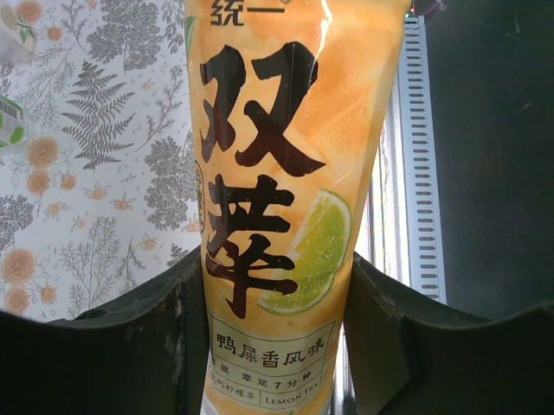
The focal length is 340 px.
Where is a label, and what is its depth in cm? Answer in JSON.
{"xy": [264, 373], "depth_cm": 11.2}
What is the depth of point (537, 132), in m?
0.426
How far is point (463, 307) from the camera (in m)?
0.388
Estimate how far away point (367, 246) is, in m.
0.404
